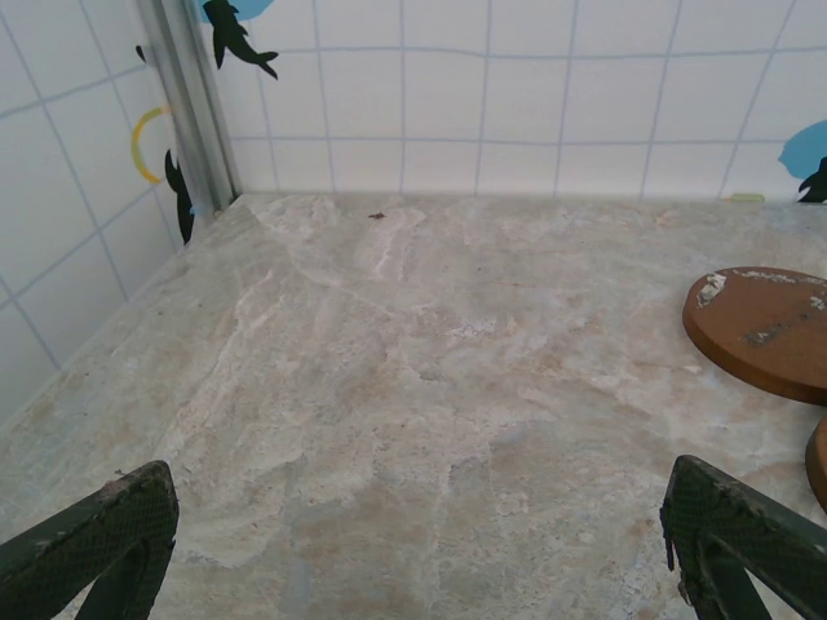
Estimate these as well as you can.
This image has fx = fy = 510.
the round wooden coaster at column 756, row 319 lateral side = right
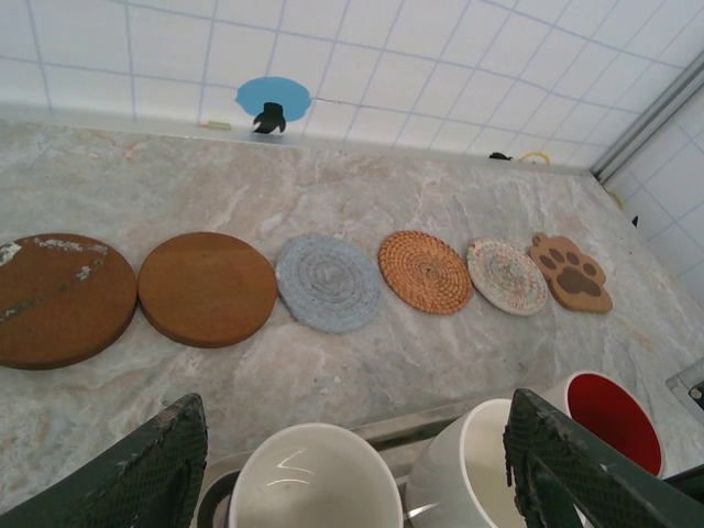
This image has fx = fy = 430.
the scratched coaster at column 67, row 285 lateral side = left
